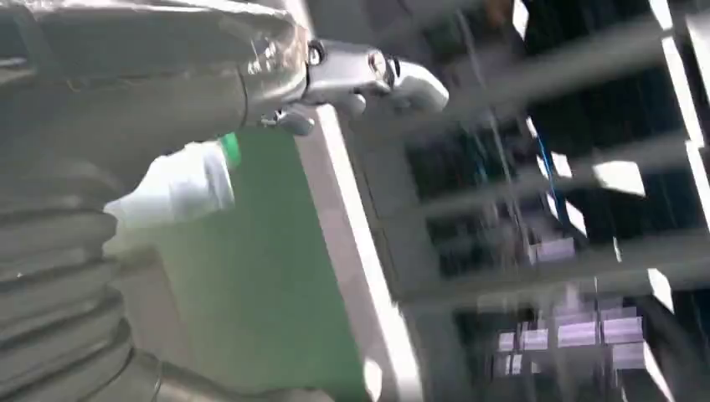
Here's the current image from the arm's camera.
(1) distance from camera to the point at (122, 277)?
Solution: About 12.6 inches.
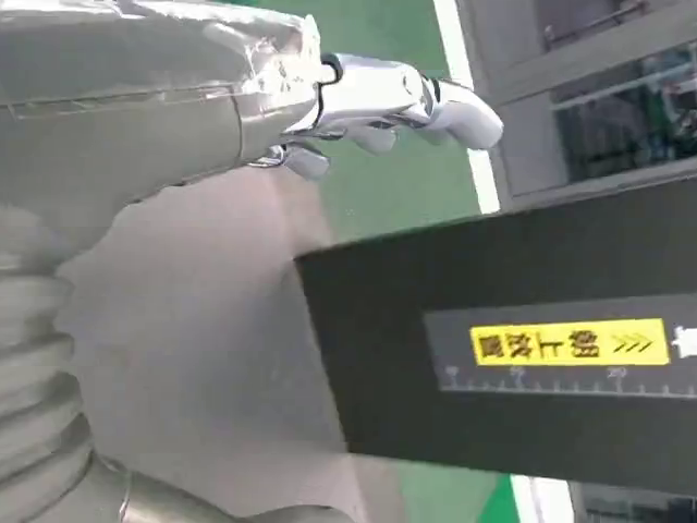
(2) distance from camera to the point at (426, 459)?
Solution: About 11.9 inches.
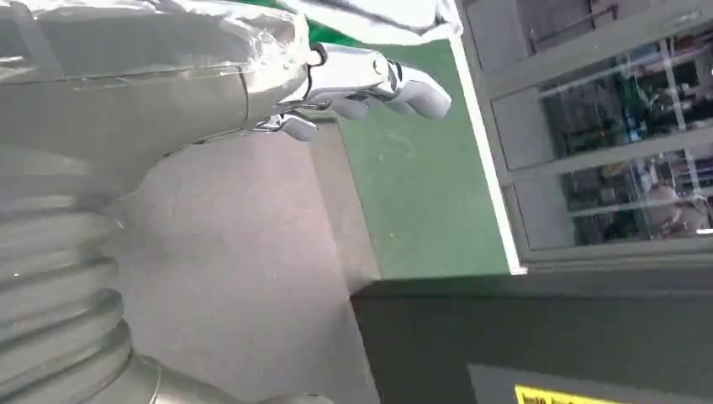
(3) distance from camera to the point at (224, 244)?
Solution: About 9.0 inches.
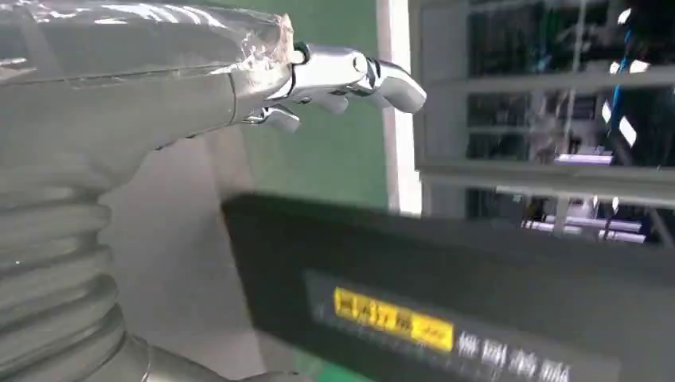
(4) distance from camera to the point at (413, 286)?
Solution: About 9.3 inches.
